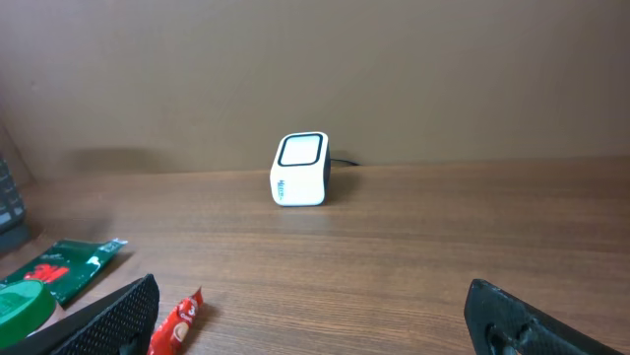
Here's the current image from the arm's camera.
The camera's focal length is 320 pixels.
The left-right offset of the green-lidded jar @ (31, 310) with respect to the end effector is 24.6 centimeters to the left.
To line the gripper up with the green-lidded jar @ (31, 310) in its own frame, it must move 15.1 centimeters down.
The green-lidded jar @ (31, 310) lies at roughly 27.8 centimeters from the camera.
